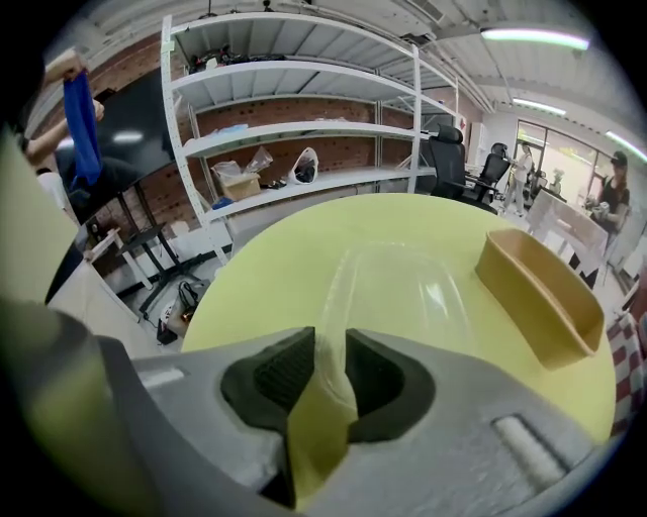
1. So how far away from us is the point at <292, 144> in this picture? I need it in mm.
1377
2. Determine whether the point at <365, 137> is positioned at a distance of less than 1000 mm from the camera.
No
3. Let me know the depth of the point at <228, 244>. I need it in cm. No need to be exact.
162
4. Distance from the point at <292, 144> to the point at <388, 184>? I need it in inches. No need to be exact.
63
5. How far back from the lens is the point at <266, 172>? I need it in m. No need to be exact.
1.41
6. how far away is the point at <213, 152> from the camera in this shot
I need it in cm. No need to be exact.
100
